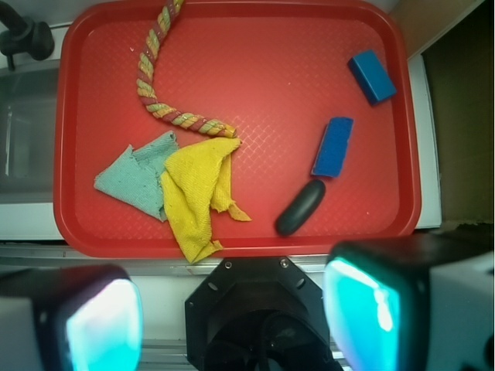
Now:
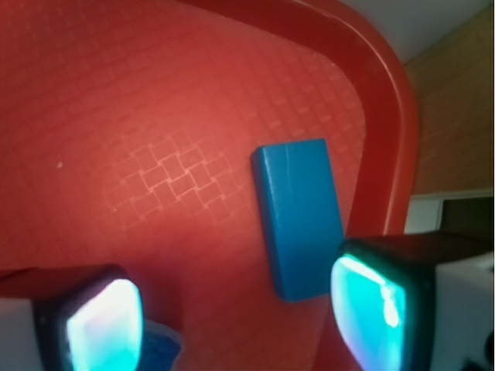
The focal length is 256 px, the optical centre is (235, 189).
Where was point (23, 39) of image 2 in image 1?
[254, 48]
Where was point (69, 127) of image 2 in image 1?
[285, 72]
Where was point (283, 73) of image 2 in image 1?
[346, 32]
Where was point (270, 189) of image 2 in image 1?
[360, 69]
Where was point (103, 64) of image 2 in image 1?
[287, 49]
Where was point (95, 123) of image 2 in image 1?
[293, 69]
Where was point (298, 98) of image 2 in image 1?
[355, 39]
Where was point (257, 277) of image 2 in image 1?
[363, 102]
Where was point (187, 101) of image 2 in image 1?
[319, 52]
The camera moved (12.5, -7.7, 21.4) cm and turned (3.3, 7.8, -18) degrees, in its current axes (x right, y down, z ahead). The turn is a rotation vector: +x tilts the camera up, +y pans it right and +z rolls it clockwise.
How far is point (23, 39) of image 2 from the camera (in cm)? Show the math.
Same point in image 1: (254, 48)
Lens distortion: too large to triangulate
Estimated depth ≈ 10.0 cm
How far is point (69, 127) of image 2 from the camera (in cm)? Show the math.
Same point in image 1: (285, 72)
Lens distortion: too large to triangulate
Estimated depth ≈ 10.1 cm
